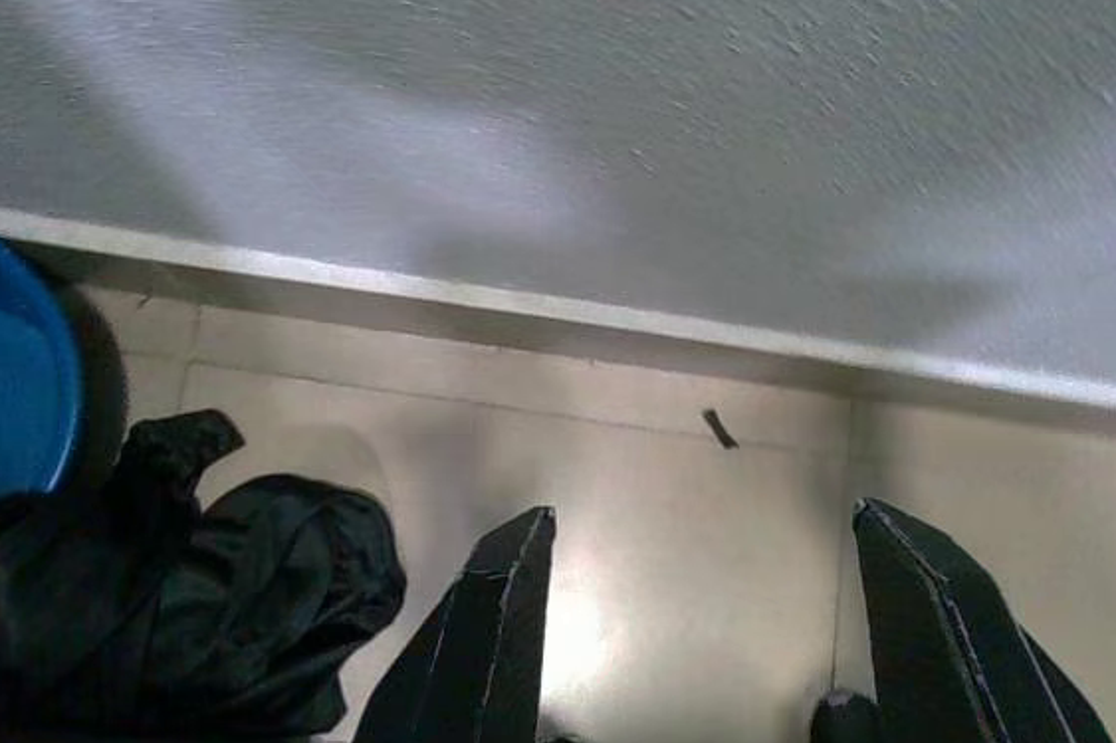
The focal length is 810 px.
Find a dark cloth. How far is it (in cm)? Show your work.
Position in the image: (183, 591)
Opposite edges: (184, 413), (184, 734)
Size in the image = 734 - 413 = 321 px
Physical size ≈ 24.4 cm
Depth = focal length × physical size / size in the image = 810 × 24.4 / 321 = 61.6 cm
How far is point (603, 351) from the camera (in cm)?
68.3
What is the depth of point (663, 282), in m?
0.541
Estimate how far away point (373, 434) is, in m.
0.681
